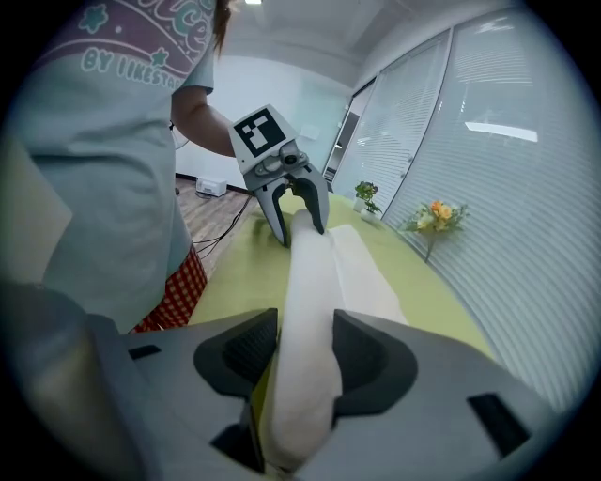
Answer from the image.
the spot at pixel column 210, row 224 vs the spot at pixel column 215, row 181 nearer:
The spot at pixel column 210, row 224
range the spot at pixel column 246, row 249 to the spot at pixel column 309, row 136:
2639 millimetres
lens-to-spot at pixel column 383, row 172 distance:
797 millimetres
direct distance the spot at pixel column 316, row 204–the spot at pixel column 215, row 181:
2426 millimetres
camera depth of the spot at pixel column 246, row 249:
188 millimetres
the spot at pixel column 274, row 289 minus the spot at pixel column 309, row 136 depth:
-1962 millimetres
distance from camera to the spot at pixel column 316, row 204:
215 millimetres
